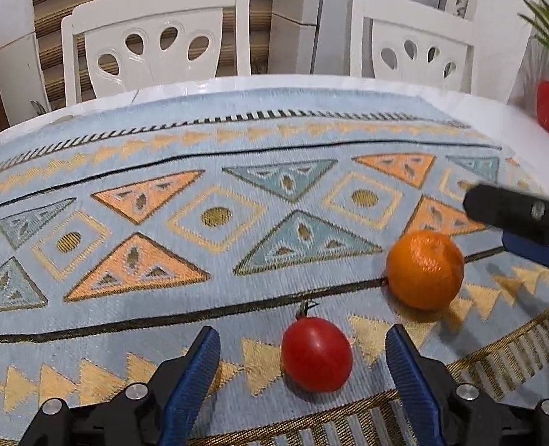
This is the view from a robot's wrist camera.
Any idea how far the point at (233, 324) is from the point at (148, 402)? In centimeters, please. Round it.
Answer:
7 centimeters.
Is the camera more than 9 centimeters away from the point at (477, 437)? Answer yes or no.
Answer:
No.
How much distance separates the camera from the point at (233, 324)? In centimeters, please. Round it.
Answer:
14 centimeters.
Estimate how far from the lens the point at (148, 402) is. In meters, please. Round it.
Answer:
0.07 meters.
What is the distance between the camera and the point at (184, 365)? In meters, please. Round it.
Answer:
0.09 meters.
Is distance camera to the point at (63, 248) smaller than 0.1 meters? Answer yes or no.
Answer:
No.
